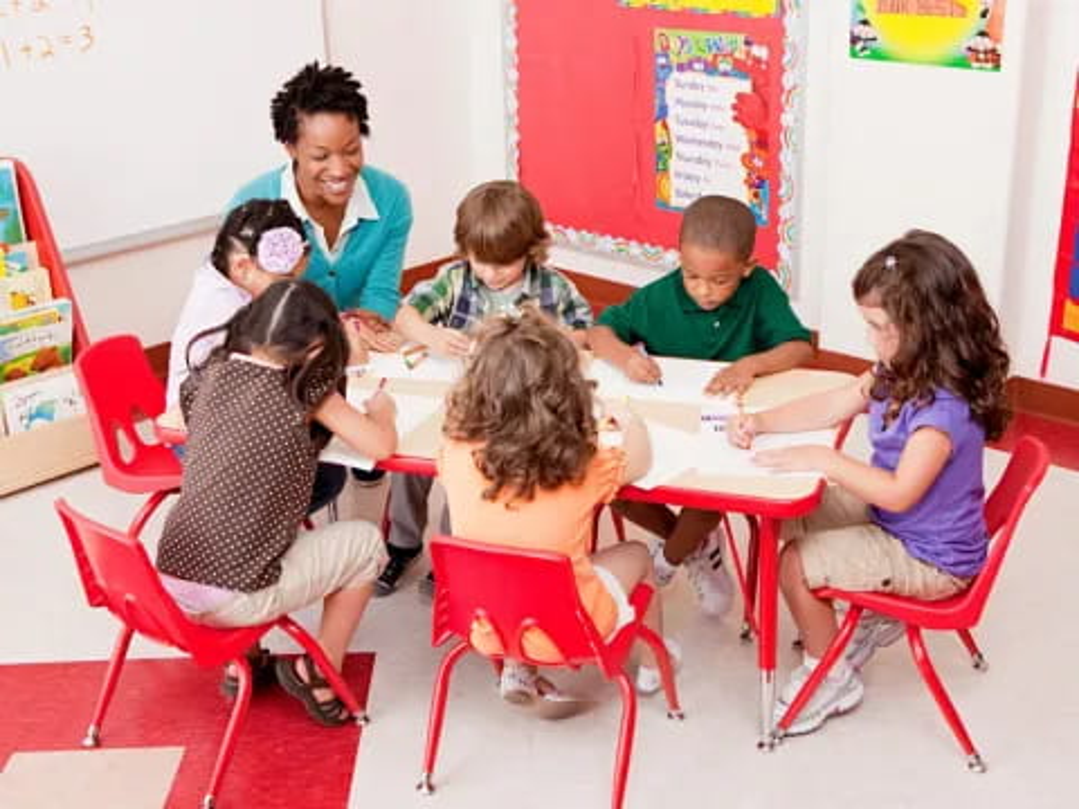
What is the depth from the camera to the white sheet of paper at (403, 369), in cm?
307.2
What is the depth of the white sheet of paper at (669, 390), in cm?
295.1
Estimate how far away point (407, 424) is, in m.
2.84
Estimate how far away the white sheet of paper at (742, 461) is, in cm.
265.6
